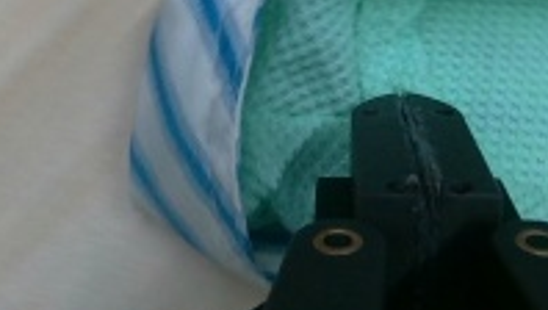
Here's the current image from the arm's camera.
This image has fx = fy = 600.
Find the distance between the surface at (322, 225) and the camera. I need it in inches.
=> Approximately 2.9 in.
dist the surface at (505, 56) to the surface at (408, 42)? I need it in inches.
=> Approximately 0.6 in.
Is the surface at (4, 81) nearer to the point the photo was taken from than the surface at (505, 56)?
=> Nope.
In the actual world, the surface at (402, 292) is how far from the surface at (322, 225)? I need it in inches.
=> Approximately 0.6 in.
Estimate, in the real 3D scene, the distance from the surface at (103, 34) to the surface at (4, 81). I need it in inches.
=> Approximately 0.8 in.
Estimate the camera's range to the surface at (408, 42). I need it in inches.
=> Approximately 3.9 in.
